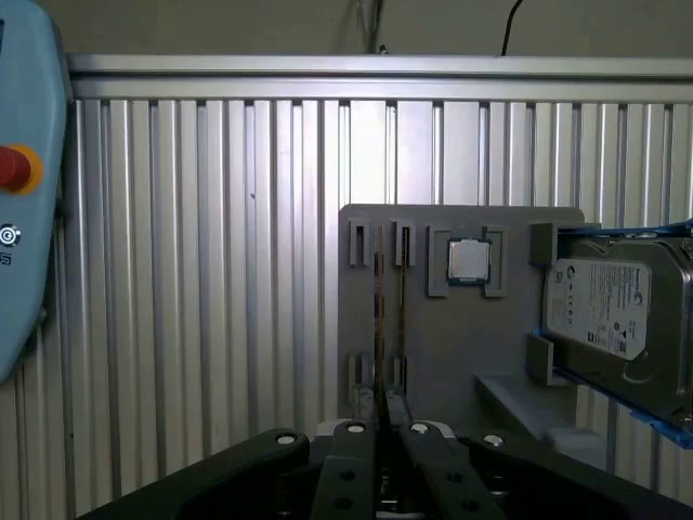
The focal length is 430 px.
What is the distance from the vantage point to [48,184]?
0.316 metres

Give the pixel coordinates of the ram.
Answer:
[376, 325]

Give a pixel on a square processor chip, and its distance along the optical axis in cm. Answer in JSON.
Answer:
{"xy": [468, 261], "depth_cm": 34.4}

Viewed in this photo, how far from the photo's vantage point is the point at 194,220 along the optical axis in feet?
1.172

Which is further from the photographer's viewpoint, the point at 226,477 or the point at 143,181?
the point at 143,181

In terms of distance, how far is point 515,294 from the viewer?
14.07 inches

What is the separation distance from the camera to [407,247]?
0.336 metres

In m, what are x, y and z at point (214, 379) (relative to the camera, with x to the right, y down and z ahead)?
(-0.113, 0.098, 0.364)

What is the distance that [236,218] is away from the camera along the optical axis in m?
0.358

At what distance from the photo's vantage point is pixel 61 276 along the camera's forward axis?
35.7cm

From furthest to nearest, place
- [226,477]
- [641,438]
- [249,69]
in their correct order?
[641,438]
[249,69]
[226,477]

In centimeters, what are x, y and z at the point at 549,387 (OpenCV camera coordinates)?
(17.3, 10.5, 36.4)

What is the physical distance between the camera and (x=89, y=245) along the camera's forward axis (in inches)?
14.02

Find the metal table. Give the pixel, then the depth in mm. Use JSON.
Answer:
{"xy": [217, 270], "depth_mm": 359}

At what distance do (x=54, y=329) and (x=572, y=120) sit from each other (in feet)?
1.556

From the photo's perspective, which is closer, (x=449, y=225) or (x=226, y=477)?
(x=226, y=477)

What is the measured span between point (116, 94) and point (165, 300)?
17.5 centimetres

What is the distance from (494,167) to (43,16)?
366 millimetres

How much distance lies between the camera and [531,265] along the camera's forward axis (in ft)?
1.169

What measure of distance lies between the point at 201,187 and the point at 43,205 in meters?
0.115
